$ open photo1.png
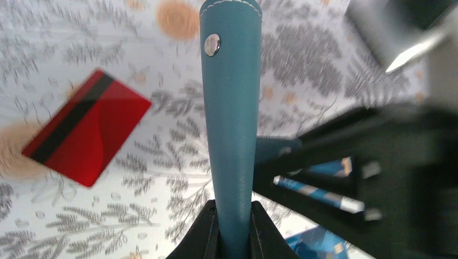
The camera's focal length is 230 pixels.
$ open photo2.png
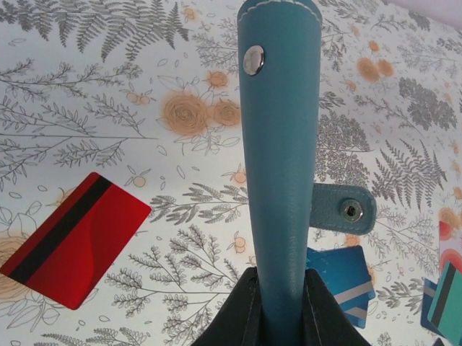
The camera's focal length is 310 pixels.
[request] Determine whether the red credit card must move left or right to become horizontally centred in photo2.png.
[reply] Right.
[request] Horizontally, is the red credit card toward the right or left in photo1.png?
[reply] Left.
